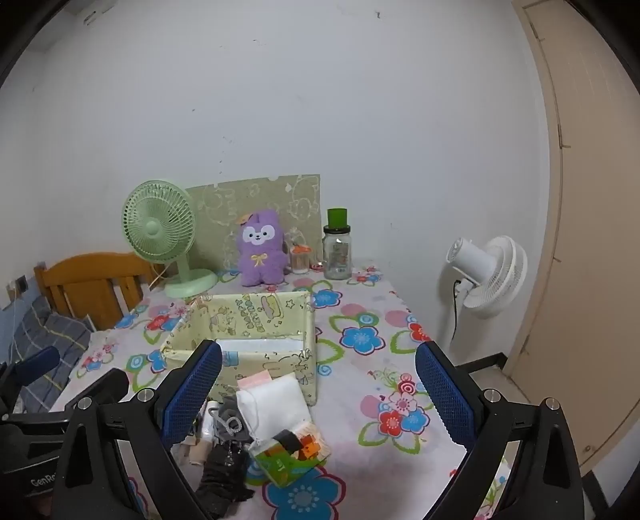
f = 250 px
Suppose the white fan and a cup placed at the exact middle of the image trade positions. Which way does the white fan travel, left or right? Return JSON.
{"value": "left"}
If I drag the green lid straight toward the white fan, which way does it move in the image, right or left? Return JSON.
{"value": "right"}
